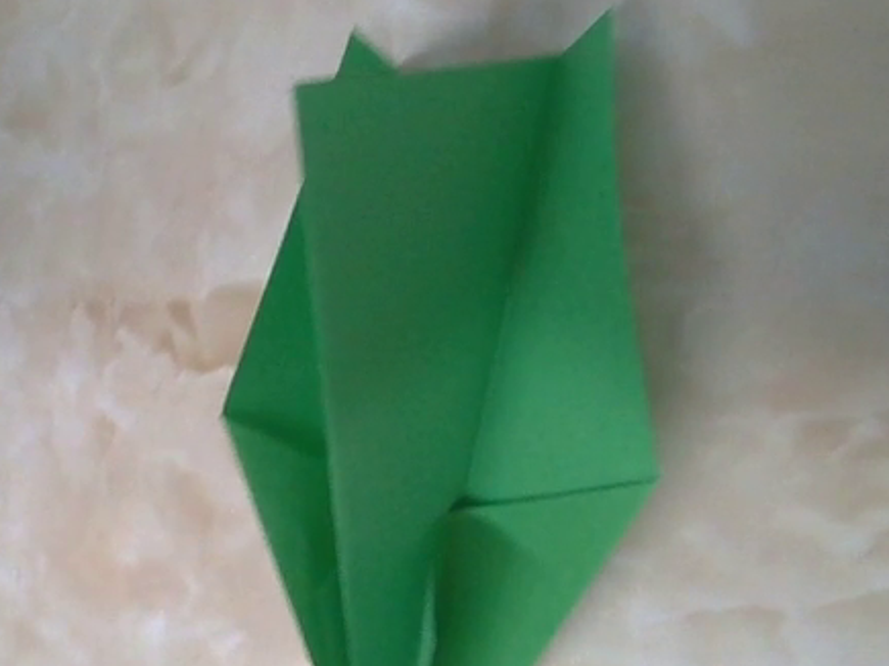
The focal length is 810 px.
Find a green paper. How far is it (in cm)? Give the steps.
Location: (438, 417)
Edge pixels: (245, 473), (650, 432)
Size in pixels = sqrt((650 - 245)^2 + (473 - 432)^2) = 407 px
Physical size: about 8.5 cm
Distance from the camera = focal length * physical size / size in pixels = 810 * 8.5 / 407 = 16.9 cm
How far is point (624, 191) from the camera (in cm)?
17.2
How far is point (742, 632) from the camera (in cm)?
16.4
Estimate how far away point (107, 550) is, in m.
0.262
